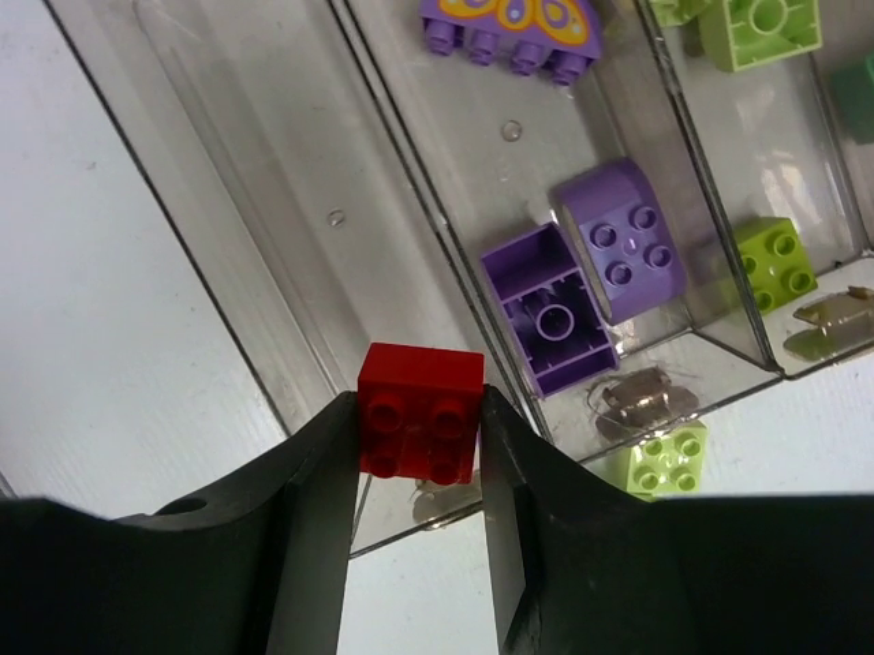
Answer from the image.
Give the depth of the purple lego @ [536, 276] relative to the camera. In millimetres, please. I'd estimate 192 mm.
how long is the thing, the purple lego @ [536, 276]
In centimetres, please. Somewhere around 5.9 cm.
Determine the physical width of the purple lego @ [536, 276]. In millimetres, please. Looks like 30 mm.
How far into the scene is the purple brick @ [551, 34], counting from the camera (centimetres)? The purple brick @ [551, 34] sits about 17.8 cm away.
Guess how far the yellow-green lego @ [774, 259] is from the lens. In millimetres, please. 206 mm from the camera.
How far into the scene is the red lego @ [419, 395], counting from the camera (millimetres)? I'd estimate 133 mm.
